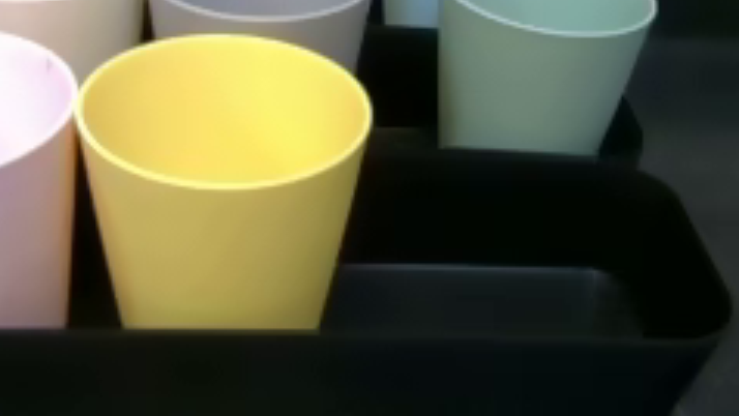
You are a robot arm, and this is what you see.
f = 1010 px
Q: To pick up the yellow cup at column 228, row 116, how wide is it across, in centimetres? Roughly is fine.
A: 6
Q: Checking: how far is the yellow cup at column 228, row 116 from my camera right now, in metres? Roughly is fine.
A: 0.29
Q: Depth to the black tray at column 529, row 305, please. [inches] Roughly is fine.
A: 13
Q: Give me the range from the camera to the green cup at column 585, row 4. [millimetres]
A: 369
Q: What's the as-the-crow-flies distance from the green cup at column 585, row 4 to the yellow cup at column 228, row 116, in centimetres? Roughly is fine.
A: 15
